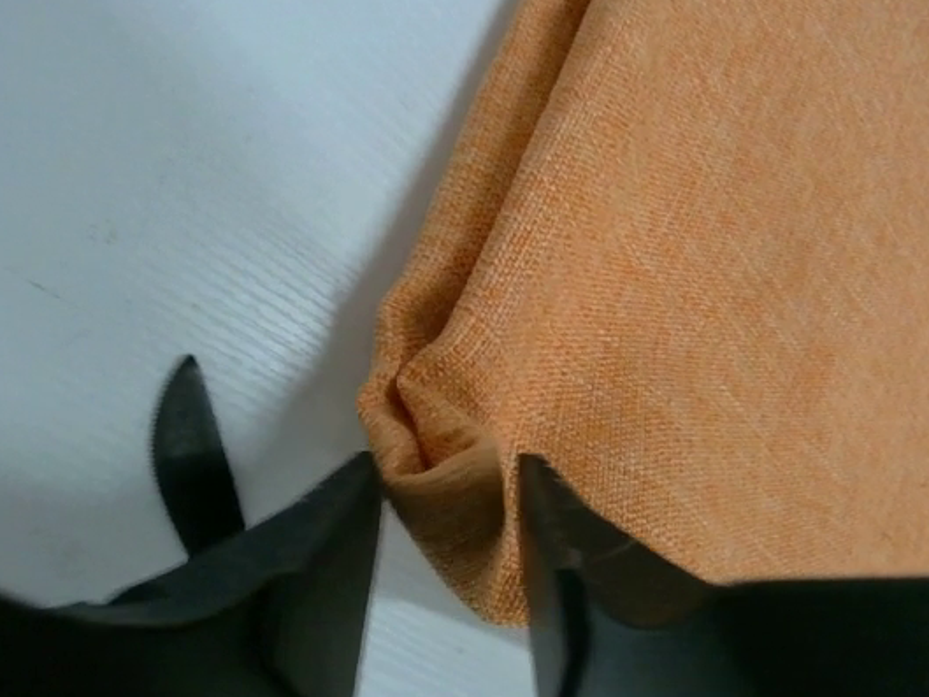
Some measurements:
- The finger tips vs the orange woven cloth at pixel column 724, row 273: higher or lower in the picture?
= lower
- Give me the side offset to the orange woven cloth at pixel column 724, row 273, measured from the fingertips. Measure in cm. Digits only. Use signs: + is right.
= +8.8
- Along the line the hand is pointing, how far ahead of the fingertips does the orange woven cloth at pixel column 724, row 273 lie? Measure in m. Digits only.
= 0.098
